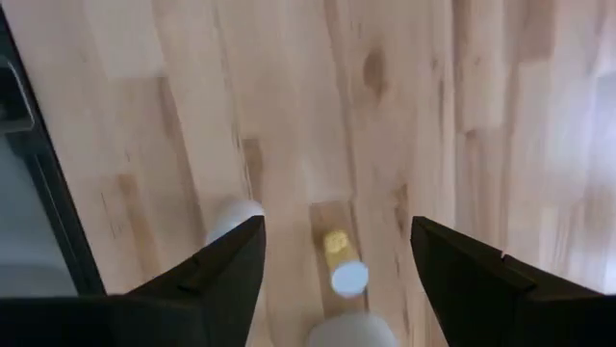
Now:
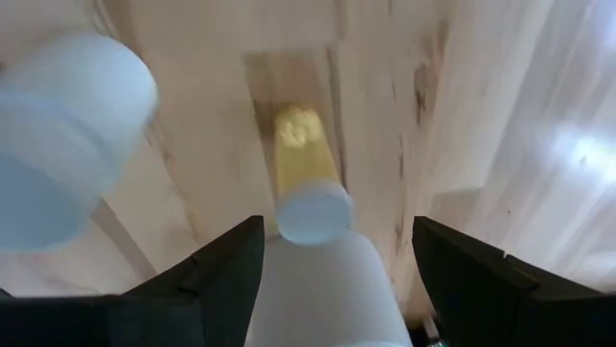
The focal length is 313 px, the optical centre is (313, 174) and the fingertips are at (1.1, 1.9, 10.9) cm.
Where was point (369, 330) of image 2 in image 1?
out of view
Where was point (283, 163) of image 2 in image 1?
[328, 261]
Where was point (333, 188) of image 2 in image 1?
[357, 264]
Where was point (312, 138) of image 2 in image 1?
[343, 245]
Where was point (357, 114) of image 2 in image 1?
[367, 234]
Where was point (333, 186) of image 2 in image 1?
[357, 263]
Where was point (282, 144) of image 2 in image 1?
[327, 251]
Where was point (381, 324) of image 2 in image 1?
out of view
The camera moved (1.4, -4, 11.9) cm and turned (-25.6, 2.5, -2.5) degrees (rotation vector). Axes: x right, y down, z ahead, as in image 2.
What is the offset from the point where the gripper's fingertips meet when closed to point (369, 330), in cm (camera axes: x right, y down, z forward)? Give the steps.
Same point in image 1: out of view, so can't triangulate
Depth ≈ 15.4 cm
Right of the camera = (x − centre x) × depth / focal length = (369 − 313) × 15.4 / 313 = 2.8 cm
Down from the camera = (y − centre y) × depth / focal length = (330 − 174) × 15.4 / 313 = 7.7 cm
Offset = (right, down, depth) − fingertips = (2.8, 7.7, 15.4) − (1.1, 1.9, 10.9) = (1.7, 5.8, 4.5) cm
Between the fingers? no
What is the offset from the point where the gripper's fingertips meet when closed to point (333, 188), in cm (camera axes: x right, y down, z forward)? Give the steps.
Same point in image 1: (357, 264)
Lens distortion: small
Without the rotation = (357, 264) rotated by (25.6, -2.5, 2.5) degrees = (341, 123)
Parallax in y = 123 − 188 = -65 px
Pixels from centre = 123 − 174 = -51 px
Depth = (focal length × move down − pixels from centre × move ahead) / parallax = (313 × (-4) − (-51) × 11.9) / (-65) = (-1252 − (-606.9)) / (-65) = -645.1 / (-65) = 9.9 cm
Right of the camera = (x − centre x) × depth / focal length = (333 − 313) × 9.9 / 313 = 0.6 cm
Down from the camera = (y − centre y) × depth / focal length = (188 − 174) × 9.9 / 313 = 0.4 cm
Offset = (right, down, depth) − fingertips = (0.6, 0.4, 9.9) − (1.1, 1.9, 10.9) = (-0.5, -1.5, -1.0) cm
Between the fingers? maybe
